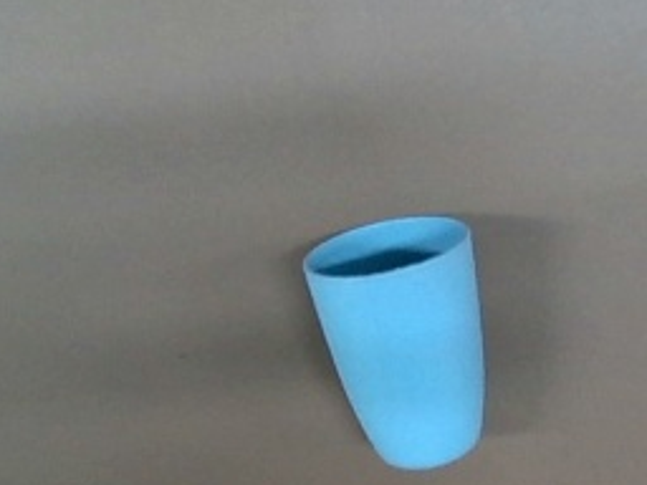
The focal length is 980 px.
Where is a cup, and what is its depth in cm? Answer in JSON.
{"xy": [400, 344], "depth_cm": 44.0}
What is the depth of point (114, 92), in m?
0.452
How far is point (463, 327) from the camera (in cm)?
45.2
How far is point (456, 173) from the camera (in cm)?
46.1
